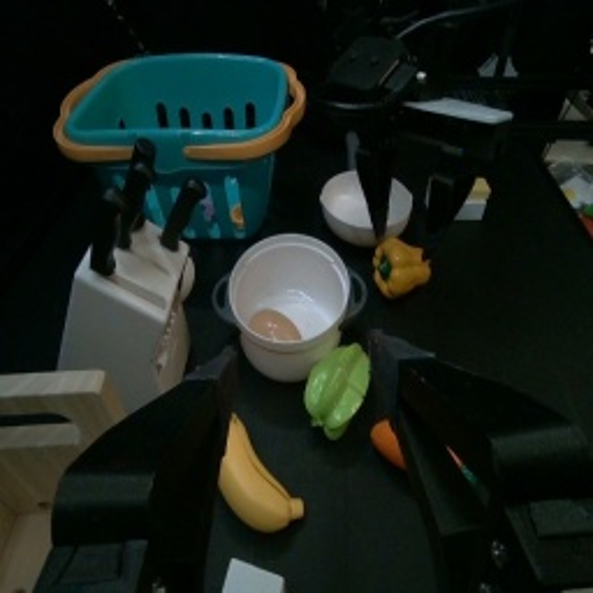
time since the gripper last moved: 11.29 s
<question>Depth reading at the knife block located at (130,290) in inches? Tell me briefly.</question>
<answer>The knife block located at (130,290) has a depth from the camera of 10 inches.</answer>
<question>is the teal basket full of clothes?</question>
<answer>no, there aren't any clothes in the basket.</answer>
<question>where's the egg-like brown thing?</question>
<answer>it's inside the white pot with the dark handles.</answer>
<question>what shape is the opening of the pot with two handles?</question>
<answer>round</answer>
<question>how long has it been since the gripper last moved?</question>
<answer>it's been 11.29 s since the gripper last moved.</answer>
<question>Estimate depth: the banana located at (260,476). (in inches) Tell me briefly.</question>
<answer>The banana located at (260,476) sits 11 inches from the camera.</answer>
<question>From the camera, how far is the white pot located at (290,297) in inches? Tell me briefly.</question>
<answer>The white pot located at (290,297) has a depth from the camera of 17 inches.</answer>
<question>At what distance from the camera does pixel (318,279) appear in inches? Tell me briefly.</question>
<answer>The camera sees pixel (318,279) at a depth of 16 inches.</answer>
